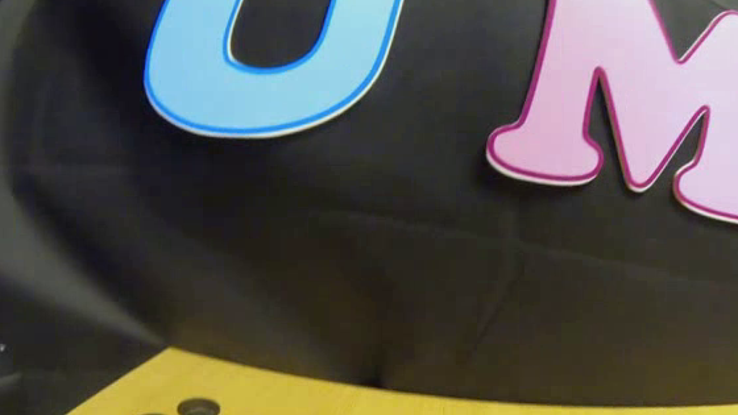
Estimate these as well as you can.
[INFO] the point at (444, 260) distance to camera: 42.3 centimeters
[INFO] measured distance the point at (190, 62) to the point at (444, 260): 37.0 centimeters
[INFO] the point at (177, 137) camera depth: 43.3 centimeters
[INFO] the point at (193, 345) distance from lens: 52.0 centimeters
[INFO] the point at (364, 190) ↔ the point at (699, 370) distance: 50.9 centimeters
